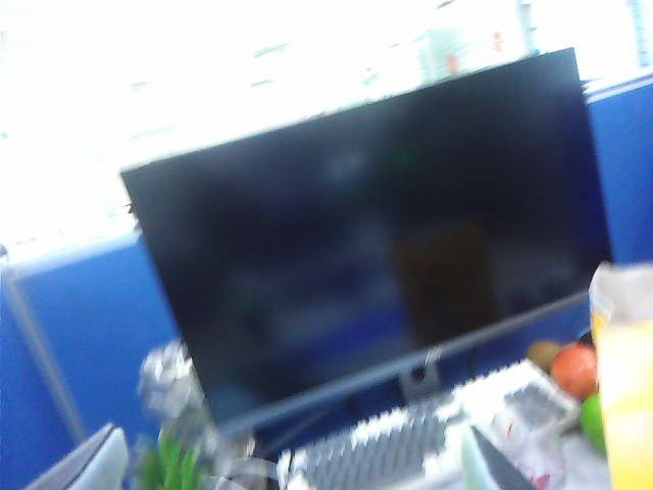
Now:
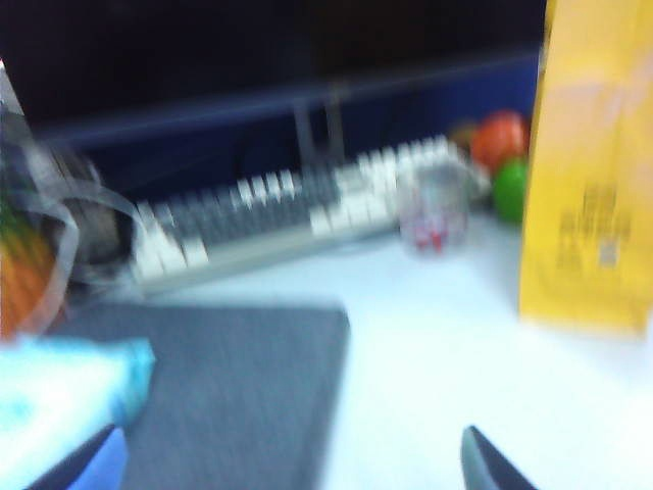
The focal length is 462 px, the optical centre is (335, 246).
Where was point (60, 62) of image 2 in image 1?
[235, 381]
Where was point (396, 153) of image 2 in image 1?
[487, 380]
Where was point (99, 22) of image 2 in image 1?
[261, 350]
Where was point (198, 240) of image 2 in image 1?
out of view
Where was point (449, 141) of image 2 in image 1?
[533, 365]
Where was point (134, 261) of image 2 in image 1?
out of view
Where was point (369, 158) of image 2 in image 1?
[465, 387]
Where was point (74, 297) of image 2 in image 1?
out of view
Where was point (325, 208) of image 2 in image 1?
[435, 451]
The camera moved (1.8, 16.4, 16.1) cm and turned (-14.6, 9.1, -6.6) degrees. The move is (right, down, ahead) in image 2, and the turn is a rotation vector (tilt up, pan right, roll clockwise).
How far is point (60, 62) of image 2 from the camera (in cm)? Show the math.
In image 1: (235, 381)
Lens distortion: small
Corrected for the turn = (235, 381) rotated by (14.6, -9.1, 6.6) degrees = (151, 247)
Shift in y = 247 − 62 = 185 px
Pixels from centre = 247 − 246 = 1 px
Depth = (focal length × move down − pixels from centre × move ahead) ÷ shift = (462 × 16.4 − 1 × 16.1) ÷ 185 = (7576.8 − 16.1) ÷ 185 = 7560.7 ÷ 185 = 40.9 cm
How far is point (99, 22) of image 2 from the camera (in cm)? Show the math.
In image 1: (261, 350)
Lens distortion: small
Corrected for the turn = (261, 350) rotated by (14.6, -9.1, 6.6) degrees = (180, 219)
Shift in y = 219 − 22 = 197 px
Pixels from centre = 219 − 246 = -27 px
Depth = (focal length × move down − pixels from centre × move ahead) ÷ shift = (462 × 16.4 − (-27) × 16.1) ÷ 197 = (7576.8 − (-434.7)) ÷ 197 = 8011.5 ÷ 197 = 40.7 cm
